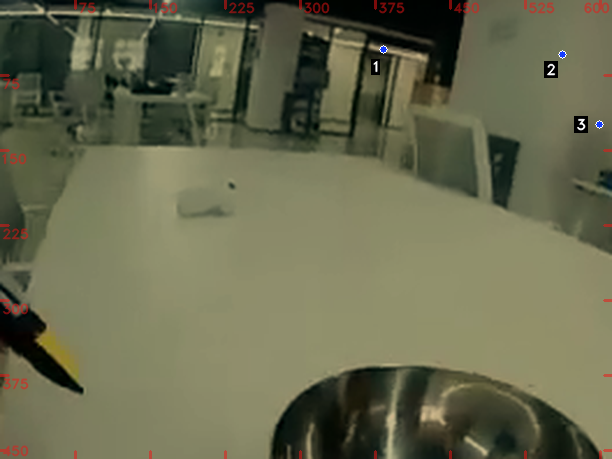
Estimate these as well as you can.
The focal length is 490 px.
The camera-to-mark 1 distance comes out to 6.04 metres.
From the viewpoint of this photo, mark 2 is 2.58 metres away.
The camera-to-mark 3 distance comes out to 2.77 metres.
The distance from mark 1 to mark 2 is 3.72 metres.
